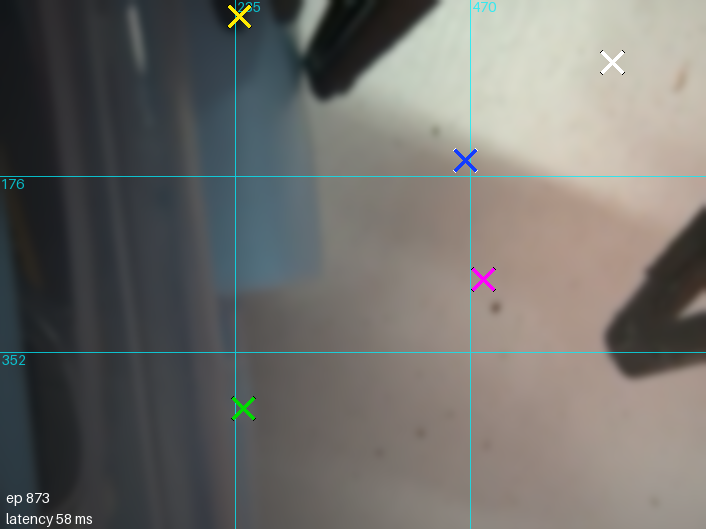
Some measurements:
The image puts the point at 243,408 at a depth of 0.20 m.
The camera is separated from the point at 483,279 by 0.22 m.
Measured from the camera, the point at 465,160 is 0.22 m away.
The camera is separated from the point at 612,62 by 0.24 m.
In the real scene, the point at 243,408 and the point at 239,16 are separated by 0.13 m, point to point.
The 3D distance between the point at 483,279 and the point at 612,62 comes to 0.07 m.
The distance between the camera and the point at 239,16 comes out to 0.09 m.
